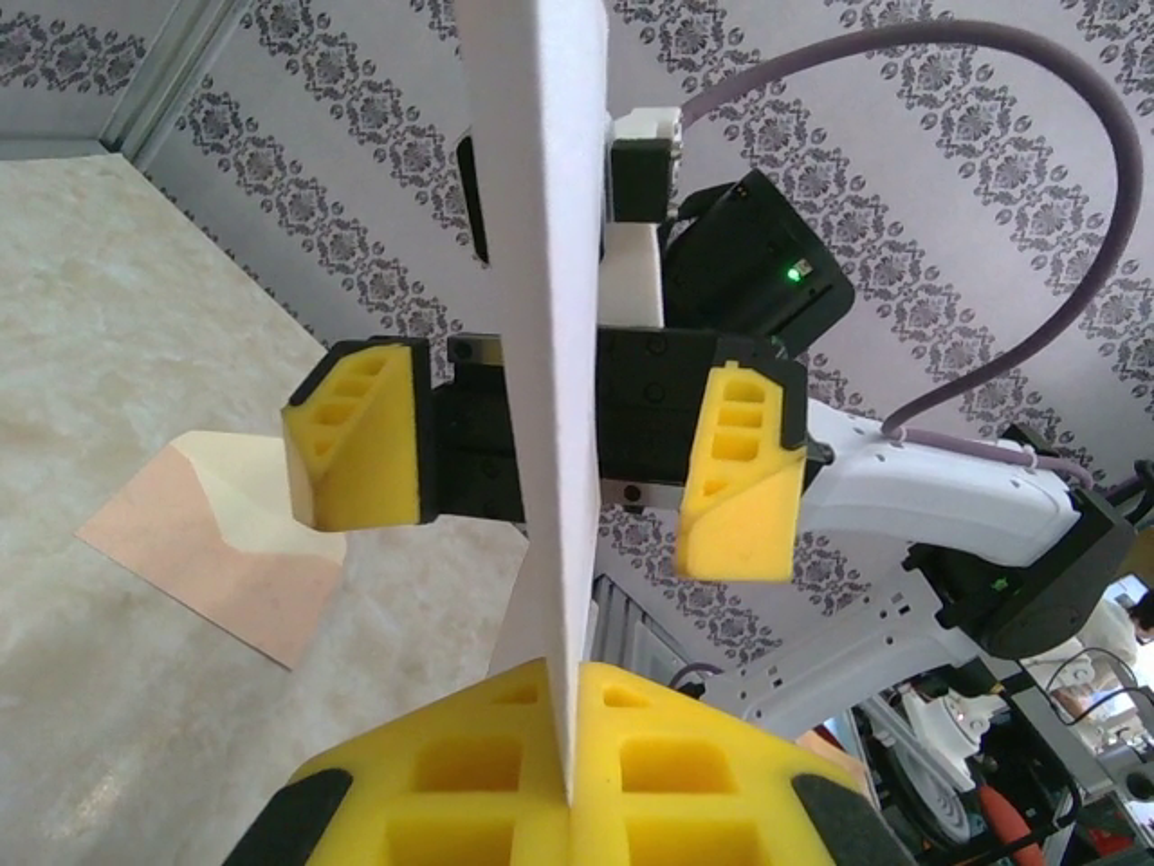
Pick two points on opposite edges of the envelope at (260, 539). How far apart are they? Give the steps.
Real size ≈ 16.4 cm
Opposite edges: (144, 466), (336, 587)
Size in the image = √((336 − 144)² + (587 − 466)²) = 227 px
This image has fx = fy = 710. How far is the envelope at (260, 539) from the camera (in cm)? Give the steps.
Distance from the camera = focal length × real size / size in the image = 710 × 16.4 / 227 = 51.3 cm
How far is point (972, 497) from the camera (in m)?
0.382
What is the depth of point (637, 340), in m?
0.214
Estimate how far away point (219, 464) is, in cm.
55.1
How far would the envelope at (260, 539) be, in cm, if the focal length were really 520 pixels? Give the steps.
Distance from the camera = focal length × real size / size in the image = 520 × 16.4 / 227 = 37.6 cm
